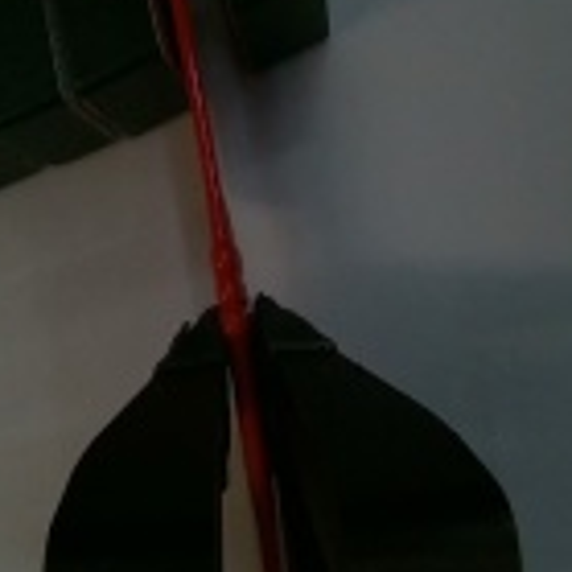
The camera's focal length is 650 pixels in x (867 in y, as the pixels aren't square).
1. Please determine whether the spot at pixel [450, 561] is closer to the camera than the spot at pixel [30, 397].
Yes
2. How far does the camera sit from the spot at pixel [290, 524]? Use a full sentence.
Relative to the camera, the spot at pixel [290, 524] sits at a depth of 11.4 centimeters.
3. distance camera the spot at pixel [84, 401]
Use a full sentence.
From the viewpoint of this photo, the spot at pixel [84, 401] is 18.1 centimeters away.
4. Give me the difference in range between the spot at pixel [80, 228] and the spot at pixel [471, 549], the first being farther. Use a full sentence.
The spot at pixel [80, 228] is farther from the camera than the spot at pixel [471, 549] by 10.7 centimeters.
